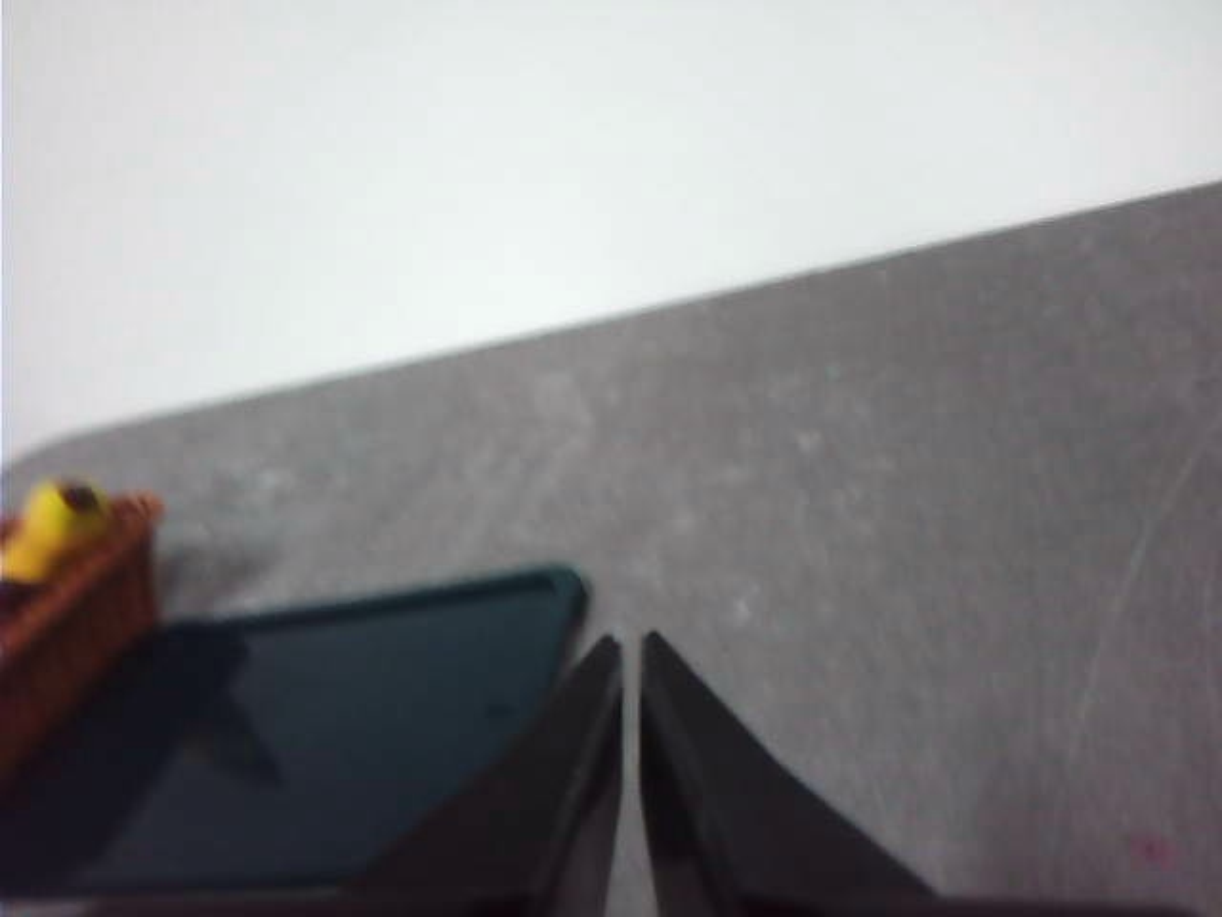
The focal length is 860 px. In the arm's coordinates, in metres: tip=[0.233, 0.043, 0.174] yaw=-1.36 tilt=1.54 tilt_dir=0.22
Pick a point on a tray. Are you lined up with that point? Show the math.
Tray: pixel (325, 726)
Where the gripper would land if lowered straight down: below the picture
Gap right in the picture ≈ -0.179 m
Gap up in the picture ≈ 0.196 m
Picture right, in the arm's axes = (cos(yaw), sin(yaw)) = (cos(-1.36), sin(-1.36)) = (0.209, -0.978)
Picture up, in the arm's axes = (-sin(yaw), cos(yaw)) = (0.978, 0.209)
Move = gap right * picture right + gap up * picture up = -0.179 * (0.209, -0.978) + 0.196 * (0.978, 0.209) = (0.154, 0.216) m
New position = tip + move = (0.233, 0.043) + (0.154, 0.216) = (0.387, 0.259) m
Length of the move = sqrt(0.154^2 + 0.216^2) = 0.265 m
Lined up (within 0.02 m)? 0.265 >= 0.02, so no
